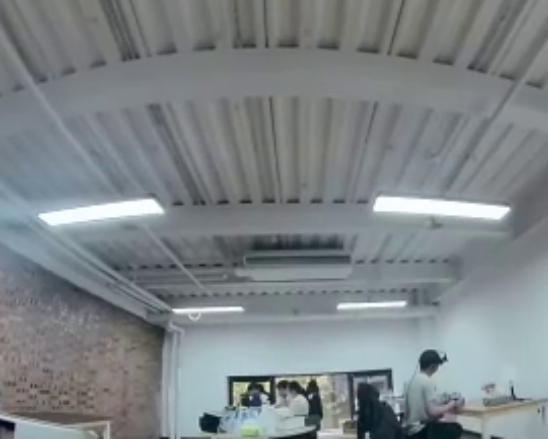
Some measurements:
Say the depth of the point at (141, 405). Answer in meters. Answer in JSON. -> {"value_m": 4.605}
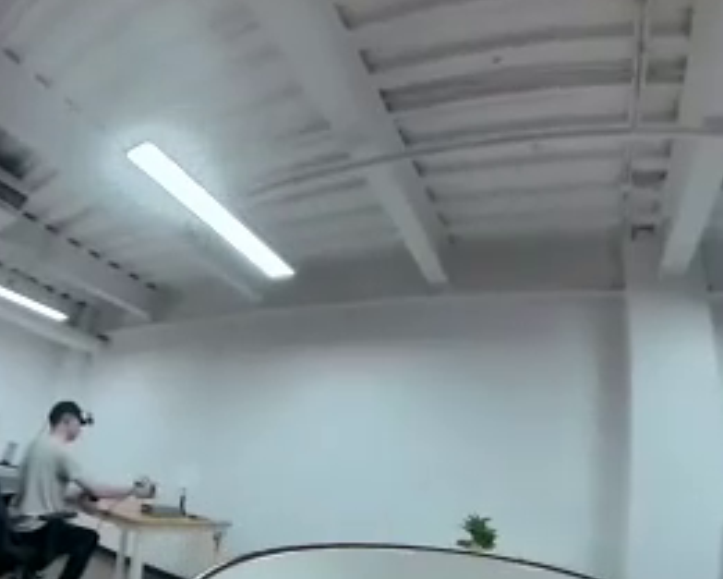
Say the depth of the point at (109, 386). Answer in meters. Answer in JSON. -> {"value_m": 4.178}
